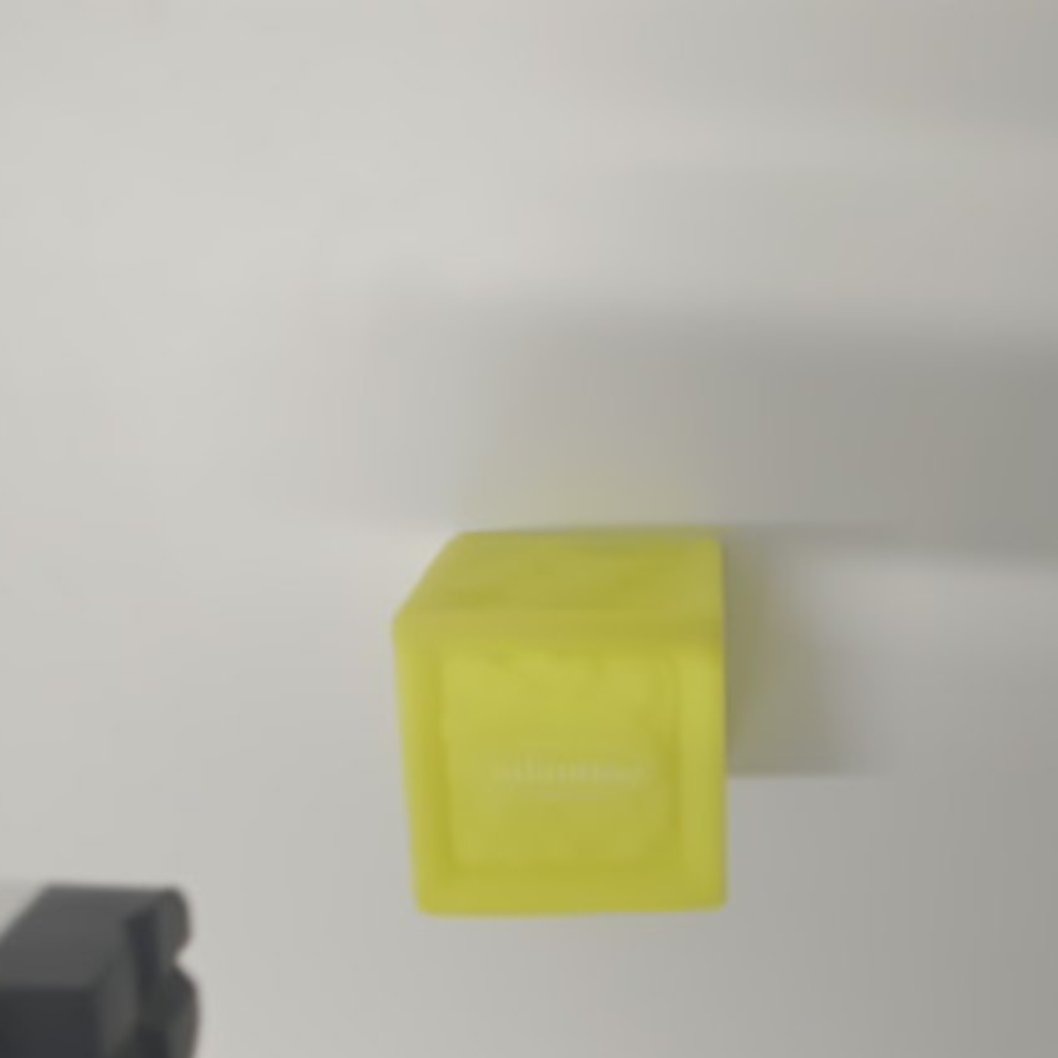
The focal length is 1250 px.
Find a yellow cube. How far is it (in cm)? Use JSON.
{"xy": [558, 655], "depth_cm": 20.1}
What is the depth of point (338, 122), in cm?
23.2
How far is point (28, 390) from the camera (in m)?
0.245
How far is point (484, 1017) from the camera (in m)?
0.278
